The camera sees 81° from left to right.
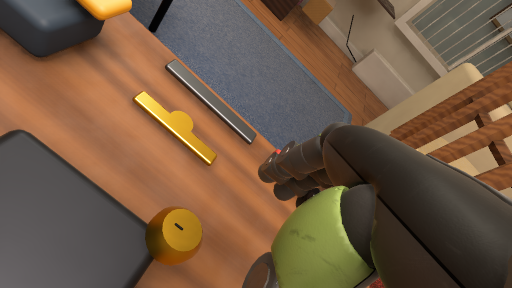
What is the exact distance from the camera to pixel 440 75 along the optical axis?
10.752 ft

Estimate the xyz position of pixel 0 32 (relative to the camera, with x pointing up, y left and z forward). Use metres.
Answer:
(0.108, 0.248, 0.289)

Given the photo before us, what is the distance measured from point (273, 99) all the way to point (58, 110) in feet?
5.85

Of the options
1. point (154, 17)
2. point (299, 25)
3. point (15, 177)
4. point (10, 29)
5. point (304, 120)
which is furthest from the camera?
point (299, 25)

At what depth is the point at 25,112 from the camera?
0.27 meters

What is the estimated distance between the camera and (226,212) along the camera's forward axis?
1.145 feet

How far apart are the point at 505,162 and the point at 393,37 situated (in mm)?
3091

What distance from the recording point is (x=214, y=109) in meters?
0.41

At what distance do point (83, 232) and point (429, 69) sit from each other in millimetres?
4004

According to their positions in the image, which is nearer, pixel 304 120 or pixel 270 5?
pixel 304 120

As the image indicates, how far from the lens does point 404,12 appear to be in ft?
10.57

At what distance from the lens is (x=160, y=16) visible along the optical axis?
4.983 ft

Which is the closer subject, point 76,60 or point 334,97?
point 76,60

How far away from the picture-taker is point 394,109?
7.189 ft

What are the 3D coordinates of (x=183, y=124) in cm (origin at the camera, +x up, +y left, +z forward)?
(2.4, 8.9, 36.5)

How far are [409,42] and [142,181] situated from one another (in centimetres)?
377.5

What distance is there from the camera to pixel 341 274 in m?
0.08

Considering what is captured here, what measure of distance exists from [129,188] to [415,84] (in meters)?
3.98

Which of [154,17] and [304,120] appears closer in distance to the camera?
[154,17]

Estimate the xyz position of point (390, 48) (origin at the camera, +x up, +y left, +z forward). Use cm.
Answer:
(111.2, -156.6, 347.1)

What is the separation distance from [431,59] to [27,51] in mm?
3701

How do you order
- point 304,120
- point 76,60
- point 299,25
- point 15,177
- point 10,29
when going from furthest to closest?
point 299,25
point 304,120
point 76,60
point 10,29
point 15,177

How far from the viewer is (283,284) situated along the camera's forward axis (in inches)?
3.62
